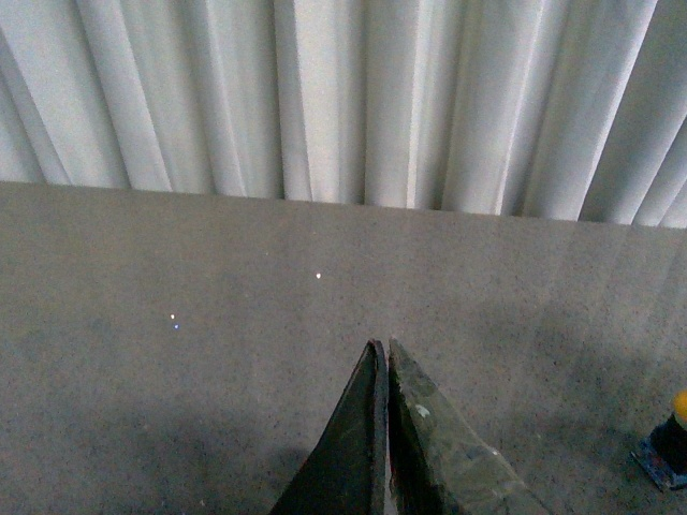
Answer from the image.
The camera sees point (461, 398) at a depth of 375 millimetres.
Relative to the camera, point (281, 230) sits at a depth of 643 millimetres.
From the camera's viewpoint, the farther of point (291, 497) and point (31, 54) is point (31, 54).
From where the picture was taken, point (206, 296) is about 500 millimetres away.
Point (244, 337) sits 441 millimetres from the camera.
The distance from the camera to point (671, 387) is 386 millimetres.
